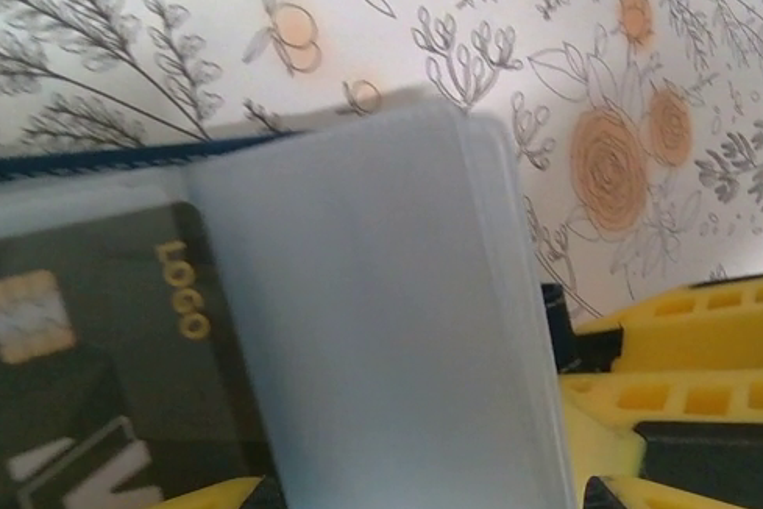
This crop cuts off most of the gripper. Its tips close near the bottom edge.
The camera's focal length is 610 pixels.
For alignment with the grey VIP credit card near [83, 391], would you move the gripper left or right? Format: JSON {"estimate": "left"}
